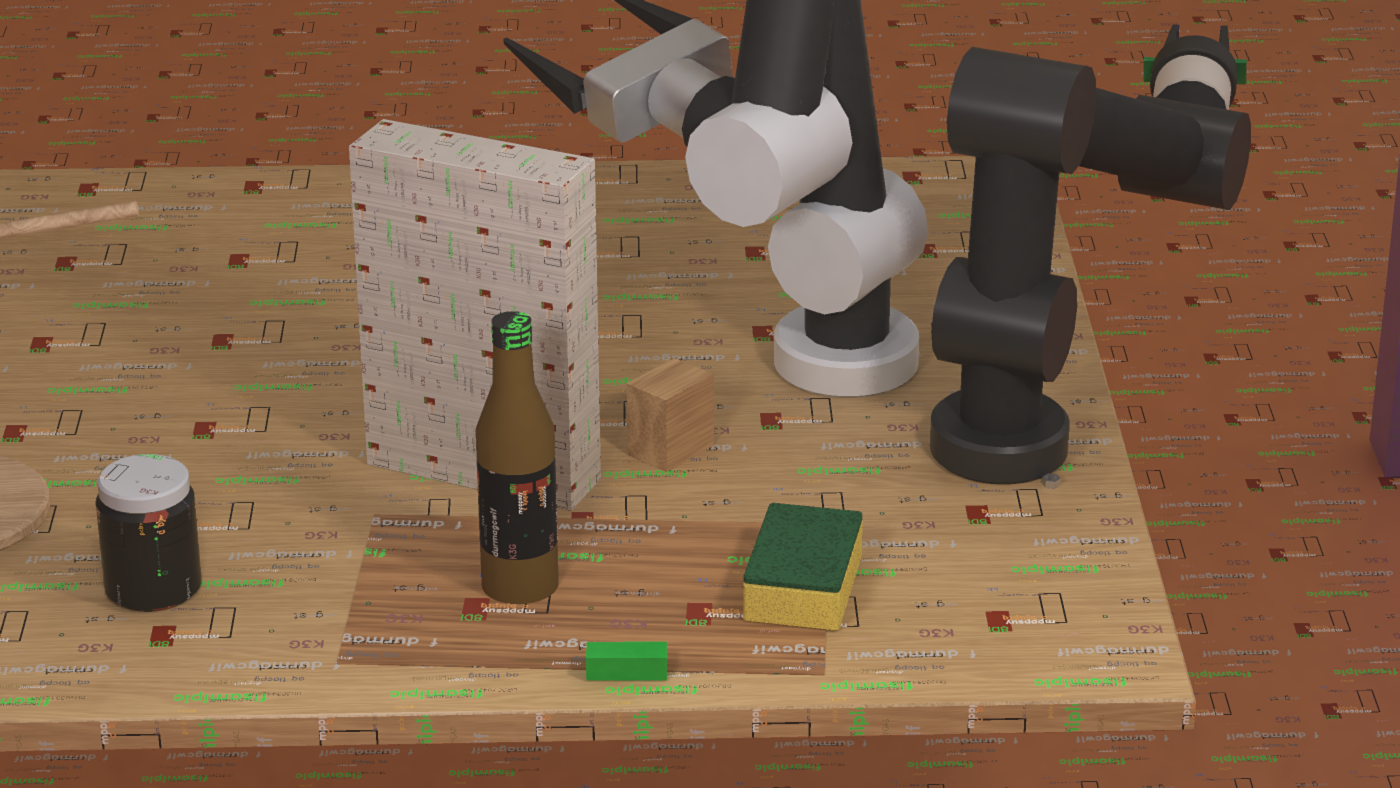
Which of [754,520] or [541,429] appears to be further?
[754,520]

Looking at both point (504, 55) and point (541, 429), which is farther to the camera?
point (504, 55)

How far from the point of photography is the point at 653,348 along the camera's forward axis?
2.990 meters

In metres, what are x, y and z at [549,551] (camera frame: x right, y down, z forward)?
(-0.116, 0.121, 2.612)

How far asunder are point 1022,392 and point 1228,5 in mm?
2792

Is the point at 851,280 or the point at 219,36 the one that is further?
the point at 219,36

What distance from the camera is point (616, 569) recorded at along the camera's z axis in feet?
8.743

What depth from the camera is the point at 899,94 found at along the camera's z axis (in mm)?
5122

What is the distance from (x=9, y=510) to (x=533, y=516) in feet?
1.466

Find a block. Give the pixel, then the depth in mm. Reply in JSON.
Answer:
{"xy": [626, 661], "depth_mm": 2519}

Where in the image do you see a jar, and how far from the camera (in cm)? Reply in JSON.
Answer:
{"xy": [148, 533], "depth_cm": 257.4}

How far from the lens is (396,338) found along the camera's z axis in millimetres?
2739

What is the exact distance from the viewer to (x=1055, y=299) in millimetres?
2721

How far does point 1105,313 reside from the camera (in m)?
4.494

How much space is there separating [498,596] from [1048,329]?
49.1cm

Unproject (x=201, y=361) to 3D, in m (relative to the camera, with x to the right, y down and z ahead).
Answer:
(-0.436, -0.028, 2.971)

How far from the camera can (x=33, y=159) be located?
16.163 feet

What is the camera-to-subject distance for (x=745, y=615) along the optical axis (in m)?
2.594

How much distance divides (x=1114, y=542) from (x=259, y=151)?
2493mm
